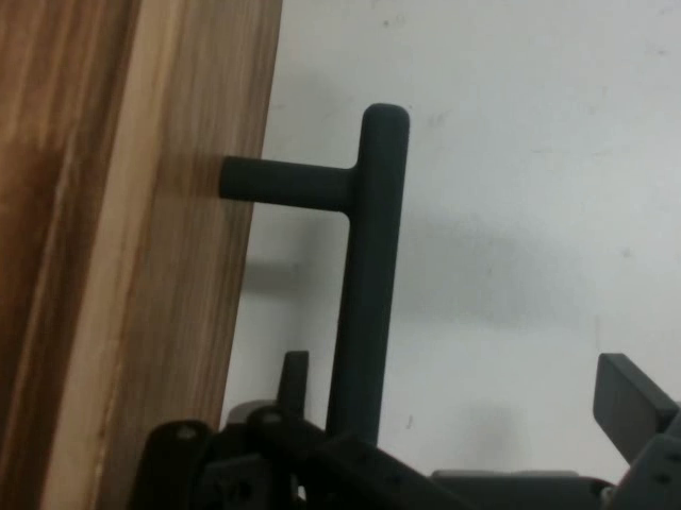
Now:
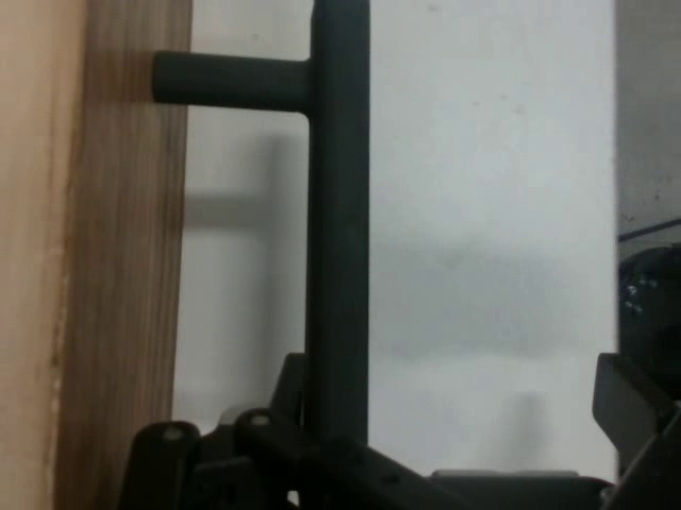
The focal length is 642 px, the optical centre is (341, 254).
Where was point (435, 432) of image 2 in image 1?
out of view
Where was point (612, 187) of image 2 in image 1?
out of view
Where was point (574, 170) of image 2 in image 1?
out of view
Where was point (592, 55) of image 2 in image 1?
out of view
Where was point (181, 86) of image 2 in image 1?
moved
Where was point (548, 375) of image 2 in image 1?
out of view
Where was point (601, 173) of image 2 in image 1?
out of view
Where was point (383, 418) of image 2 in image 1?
out of view
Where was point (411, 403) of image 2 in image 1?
out of view
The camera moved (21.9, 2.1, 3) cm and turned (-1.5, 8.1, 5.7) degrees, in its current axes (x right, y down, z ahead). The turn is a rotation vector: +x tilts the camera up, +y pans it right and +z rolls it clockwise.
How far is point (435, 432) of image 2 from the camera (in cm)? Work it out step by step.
Match in image 1: out of view, so can't triangulate
Depth by eye ≈ 22.9 cm
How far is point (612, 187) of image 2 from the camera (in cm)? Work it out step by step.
Match in image 1: out of view, so can't triangulate
Depth by eye ≈ 24.4 cm
